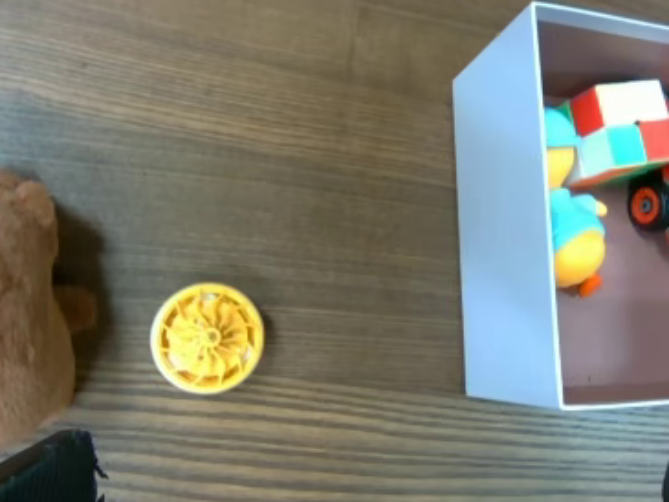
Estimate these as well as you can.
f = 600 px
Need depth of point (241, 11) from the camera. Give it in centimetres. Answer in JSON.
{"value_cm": 33.7}

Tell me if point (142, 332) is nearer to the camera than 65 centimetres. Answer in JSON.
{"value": true}

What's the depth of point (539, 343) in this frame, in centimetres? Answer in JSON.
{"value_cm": 26.0}

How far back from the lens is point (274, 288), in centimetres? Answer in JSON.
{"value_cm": 31.7}

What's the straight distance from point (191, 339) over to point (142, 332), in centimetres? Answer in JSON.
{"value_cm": 3.5}

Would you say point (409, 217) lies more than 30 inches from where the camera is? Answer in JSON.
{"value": false}

